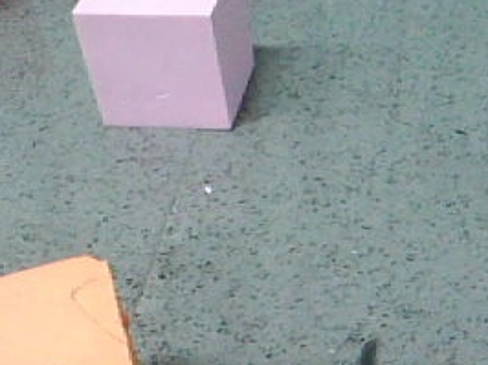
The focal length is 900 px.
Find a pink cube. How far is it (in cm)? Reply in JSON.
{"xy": [162, 19], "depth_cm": 39.0}
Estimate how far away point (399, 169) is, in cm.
39.7
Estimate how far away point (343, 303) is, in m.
0.337
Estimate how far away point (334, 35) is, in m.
0.488
